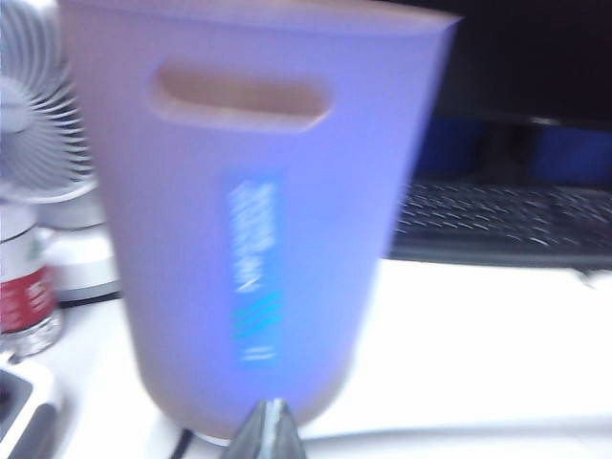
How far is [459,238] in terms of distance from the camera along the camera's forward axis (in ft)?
1.61

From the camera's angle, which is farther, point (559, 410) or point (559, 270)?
point (559, 270)

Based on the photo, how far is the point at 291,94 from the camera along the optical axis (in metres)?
0.15

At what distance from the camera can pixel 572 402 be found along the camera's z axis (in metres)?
0.33

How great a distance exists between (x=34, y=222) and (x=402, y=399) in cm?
32.7

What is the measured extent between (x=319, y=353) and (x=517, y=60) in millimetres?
423

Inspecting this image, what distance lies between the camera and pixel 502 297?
0.44 meters

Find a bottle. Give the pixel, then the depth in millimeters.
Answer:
(24, 297), 365 millimeters

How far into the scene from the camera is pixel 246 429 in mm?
84

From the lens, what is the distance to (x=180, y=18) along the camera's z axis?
0.463 ft

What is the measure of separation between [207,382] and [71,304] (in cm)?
28.3

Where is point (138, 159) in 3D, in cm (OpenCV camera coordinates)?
(-7.2, -2.9, 17.9)

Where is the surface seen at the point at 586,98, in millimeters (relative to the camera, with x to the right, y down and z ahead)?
(327, -160, 524)

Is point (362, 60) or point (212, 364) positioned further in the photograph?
point (212, 364)

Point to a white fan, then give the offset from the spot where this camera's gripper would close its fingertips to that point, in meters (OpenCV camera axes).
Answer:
(38, 124), offset (-0.235, -0.132, 0.291)

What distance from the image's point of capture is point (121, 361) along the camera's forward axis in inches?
15.59

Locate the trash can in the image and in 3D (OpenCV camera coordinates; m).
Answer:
(259, 209), at (-0.023, -0.009, 0.180)

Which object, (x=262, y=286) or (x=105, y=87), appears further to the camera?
(x=262, y=286)

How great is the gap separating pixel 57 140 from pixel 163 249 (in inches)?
10.48

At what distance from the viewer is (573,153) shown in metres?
0.72
